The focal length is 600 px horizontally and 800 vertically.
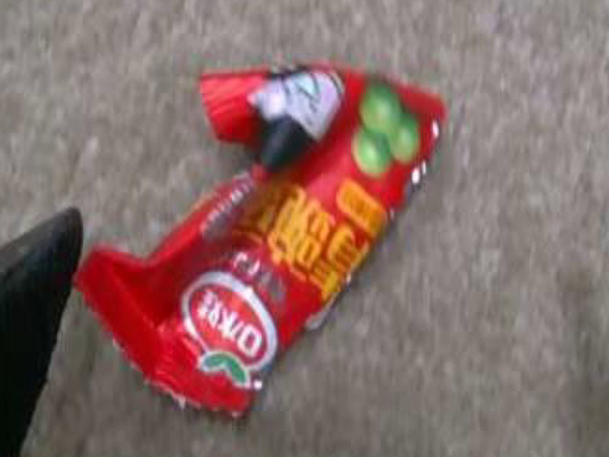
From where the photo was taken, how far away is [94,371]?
0.134m

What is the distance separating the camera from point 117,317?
12.1cm

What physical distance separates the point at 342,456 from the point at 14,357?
0.237ft

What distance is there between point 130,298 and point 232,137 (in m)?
0.033

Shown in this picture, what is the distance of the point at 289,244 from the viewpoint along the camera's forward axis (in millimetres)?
123

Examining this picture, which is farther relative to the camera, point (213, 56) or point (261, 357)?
point (213, 56)

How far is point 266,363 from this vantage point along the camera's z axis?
0.414 feet

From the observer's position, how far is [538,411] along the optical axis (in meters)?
0.142

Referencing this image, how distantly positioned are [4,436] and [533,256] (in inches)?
4.63

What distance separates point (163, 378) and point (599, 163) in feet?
0.373

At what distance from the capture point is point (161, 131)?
145mm

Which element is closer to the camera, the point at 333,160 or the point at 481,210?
the point at 333,160

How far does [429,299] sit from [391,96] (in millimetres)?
38

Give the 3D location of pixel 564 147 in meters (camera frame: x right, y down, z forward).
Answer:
(0.066, -0.015, 0.154)

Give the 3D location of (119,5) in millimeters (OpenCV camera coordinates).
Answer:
(-46, -42, 150)

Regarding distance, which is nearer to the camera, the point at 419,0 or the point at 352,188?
the point at 352,188

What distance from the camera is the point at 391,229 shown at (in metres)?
0.146

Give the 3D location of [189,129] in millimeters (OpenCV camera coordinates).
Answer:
(-28, -18, 146)

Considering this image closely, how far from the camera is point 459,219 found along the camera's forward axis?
0.148m

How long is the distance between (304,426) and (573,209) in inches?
3.06

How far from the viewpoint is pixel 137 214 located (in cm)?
14.1
